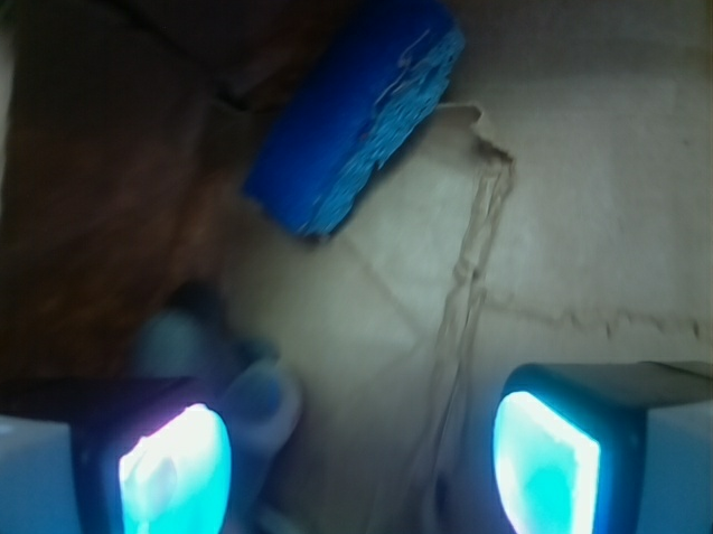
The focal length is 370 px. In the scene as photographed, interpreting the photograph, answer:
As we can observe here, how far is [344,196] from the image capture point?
0.124m

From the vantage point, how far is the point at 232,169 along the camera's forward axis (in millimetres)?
150

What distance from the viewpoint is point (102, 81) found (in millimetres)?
97

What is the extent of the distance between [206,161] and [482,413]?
0.445 feet

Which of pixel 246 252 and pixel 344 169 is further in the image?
pixel 246 252

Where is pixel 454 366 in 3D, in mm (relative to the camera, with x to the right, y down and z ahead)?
(32, 33, 121)

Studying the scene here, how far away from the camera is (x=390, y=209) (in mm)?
135

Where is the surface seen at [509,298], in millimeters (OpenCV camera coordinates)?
(50, 10, 121)

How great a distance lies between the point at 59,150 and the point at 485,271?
0.135m

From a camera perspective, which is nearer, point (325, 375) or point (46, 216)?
point (46, 216)

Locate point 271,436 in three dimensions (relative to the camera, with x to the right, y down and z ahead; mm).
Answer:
(-26, 52, 111)

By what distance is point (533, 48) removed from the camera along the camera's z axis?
0.127m

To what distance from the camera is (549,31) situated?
4.90 inches

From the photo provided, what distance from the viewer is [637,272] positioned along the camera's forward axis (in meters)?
0.112

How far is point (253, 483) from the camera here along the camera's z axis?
110 millimetres

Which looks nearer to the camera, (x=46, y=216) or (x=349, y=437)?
(x=46, y=216)

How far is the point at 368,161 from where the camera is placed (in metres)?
0.120

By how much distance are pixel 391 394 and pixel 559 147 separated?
101 mm

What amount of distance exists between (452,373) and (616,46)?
0.398 feet

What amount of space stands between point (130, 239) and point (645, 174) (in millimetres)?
174

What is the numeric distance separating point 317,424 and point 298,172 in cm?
8.7
